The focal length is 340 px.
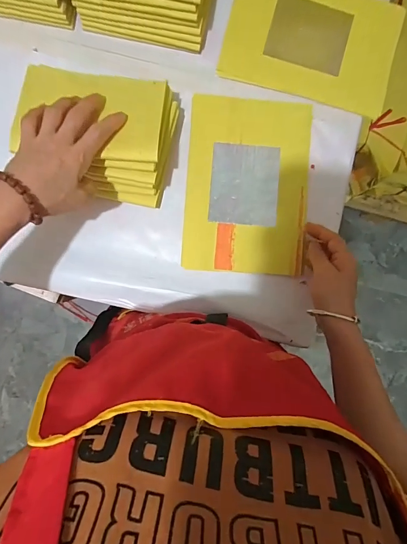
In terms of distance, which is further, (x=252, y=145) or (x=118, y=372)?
(x=252, y=145)

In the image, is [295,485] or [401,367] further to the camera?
[401,367]

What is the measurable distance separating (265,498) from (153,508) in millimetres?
55

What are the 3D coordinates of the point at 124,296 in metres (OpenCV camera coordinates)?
(-0.104, 0.032, 0.454)

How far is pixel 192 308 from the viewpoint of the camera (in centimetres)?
44.7

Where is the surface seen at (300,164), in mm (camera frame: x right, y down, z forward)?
(131, -144, 460)

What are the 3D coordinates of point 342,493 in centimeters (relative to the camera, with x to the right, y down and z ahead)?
(7.2, 11.4, 17.7)

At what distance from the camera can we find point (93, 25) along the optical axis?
17.75 inches

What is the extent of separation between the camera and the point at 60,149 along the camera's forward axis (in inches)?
13.29

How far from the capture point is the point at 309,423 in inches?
7.73

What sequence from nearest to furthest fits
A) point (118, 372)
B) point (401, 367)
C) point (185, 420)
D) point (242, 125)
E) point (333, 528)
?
point (333, 528) < point (185, 420) < point (118, 372) < point (242, 125) < point (401, 367)

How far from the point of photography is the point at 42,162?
330mm

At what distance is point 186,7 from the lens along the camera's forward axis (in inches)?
15.50

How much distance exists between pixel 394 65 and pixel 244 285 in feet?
3.077

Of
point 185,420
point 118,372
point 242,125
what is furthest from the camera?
point 242,125

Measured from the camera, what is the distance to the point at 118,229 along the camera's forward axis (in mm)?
454

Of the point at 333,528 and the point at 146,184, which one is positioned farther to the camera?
the point at 146,184

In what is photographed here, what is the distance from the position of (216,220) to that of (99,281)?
173 millimetres

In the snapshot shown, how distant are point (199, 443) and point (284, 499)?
0.161 feet

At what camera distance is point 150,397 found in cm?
19.4

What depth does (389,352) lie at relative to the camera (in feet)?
4.579

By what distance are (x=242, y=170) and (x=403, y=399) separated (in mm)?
1386

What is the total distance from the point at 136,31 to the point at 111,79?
92mm
